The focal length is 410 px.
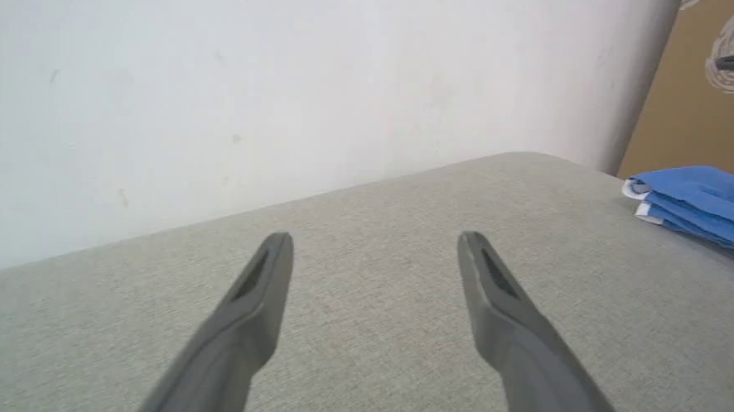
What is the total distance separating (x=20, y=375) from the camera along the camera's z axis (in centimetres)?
23.2

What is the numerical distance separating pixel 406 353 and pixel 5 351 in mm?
237

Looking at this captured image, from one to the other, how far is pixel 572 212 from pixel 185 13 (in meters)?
0.418

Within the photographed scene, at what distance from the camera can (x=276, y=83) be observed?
0.482 m

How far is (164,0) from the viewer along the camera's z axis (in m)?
0.386

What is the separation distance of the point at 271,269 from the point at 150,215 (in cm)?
44.1

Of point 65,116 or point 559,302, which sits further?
point 65,116

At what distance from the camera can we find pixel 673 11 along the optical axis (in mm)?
881

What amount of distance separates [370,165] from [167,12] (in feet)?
1.060

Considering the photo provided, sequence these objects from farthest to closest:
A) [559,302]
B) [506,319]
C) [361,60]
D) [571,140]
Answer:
[571,140], [361,60], [559,302], [506,319]

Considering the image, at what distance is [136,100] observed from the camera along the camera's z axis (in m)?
0.415

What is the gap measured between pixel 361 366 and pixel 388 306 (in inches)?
1.88

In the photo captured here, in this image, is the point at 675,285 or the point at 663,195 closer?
the point at 675,285

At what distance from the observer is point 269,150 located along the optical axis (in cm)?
51.7

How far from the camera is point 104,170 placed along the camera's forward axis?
429 mm

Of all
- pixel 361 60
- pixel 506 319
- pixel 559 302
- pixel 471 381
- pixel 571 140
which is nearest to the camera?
pixel 506 319

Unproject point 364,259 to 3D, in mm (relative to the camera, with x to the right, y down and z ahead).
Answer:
(-1, 40, 311)

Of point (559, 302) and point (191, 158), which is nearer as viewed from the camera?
point (559, 302)

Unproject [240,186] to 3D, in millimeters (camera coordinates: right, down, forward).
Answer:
(-156, -25, 518)

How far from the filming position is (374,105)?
1.873 ft

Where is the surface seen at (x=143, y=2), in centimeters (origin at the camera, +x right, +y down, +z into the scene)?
(-20.9, -19.1, 37.9)

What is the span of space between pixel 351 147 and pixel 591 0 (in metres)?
0.548

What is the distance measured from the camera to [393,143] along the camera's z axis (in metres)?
0.617
